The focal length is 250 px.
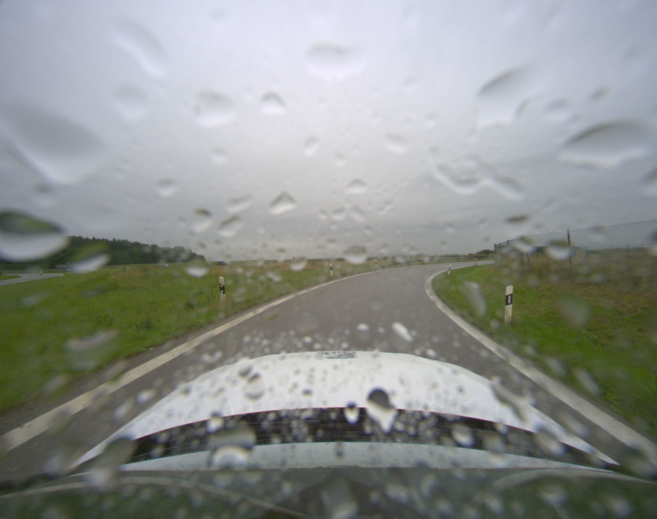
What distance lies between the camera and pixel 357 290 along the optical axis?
11.2m

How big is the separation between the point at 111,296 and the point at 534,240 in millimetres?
17053

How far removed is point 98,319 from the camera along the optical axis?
20.4 ft

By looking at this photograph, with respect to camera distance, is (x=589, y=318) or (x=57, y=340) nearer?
(x=57, y=340)

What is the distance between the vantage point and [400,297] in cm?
945

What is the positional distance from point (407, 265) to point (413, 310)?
2425cm

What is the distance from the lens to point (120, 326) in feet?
19.5

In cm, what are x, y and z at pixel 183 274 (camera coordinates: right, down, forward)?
(-1122, 122, 1844)

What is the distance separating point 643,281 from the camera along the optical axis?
596 centimetres

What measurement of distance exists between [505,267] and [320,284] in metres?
10.7

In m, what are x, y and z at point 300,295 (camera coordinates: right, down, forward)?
(-1.23, 1.42, 9.41)

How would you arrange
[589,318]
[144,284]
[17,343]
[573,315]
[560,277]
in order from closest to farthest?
[17,343]
[589,318]
[573,315]
[560,277]
[144,284]

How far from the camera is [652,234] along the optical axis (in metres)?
5.73

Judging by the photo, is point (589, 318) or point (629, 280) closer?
point (589, 318)

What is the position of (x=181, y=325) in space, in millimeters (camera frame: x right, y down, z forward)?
(-3192, 1387, 5163)

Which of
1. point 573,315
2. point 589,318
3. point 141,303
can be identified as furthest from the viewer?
point 141,303

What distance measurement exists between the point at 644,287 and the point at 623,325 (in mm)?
1921

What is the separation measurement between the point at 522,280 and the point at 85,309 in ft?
51.4

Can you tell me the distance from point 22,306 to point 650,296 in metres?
16.7

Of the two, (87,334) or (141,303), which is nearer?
(87,334)

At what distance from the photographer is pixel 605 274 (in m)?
7.05

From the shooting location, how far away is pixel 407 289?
11478mm

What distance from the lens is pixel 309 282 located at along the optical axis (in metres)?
14.3
